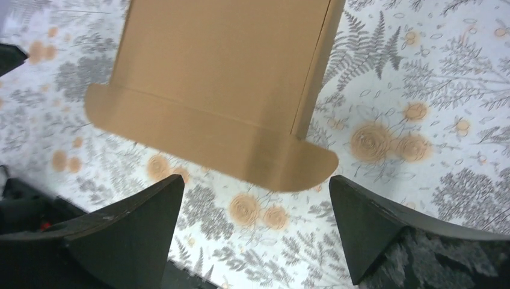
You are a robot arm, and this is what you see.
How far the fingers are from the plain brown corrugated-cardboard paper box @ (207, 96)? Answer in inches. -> 6.6
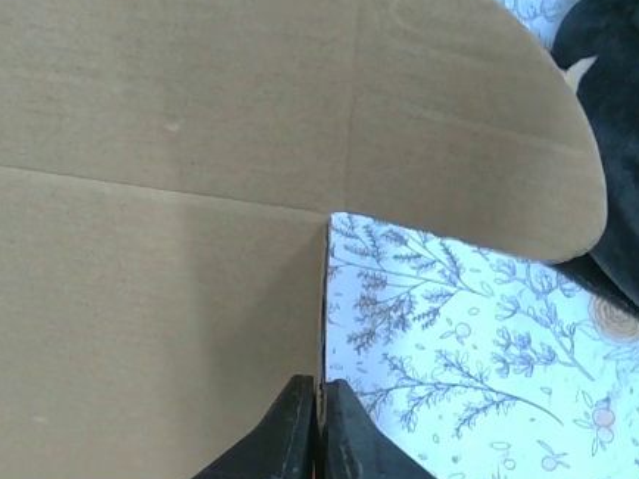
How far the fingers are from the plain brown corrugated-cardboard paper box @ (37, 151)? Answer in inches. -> 3.3
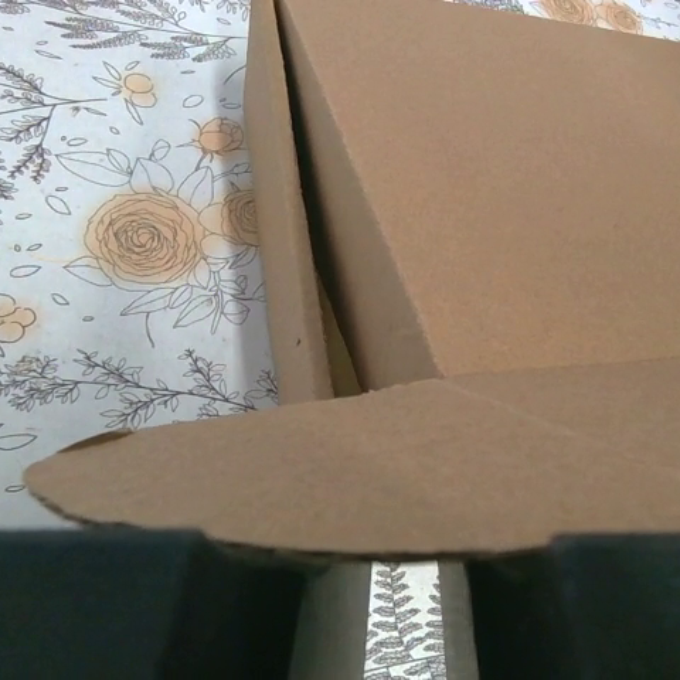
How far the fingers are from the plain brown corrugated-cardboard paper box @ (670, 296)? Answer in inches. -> 2.8
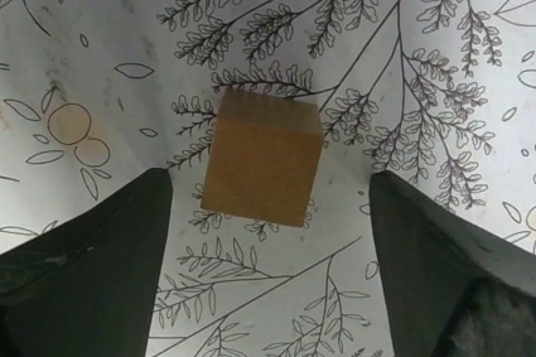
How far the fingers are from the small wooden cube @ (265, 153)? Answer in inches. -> 1.0
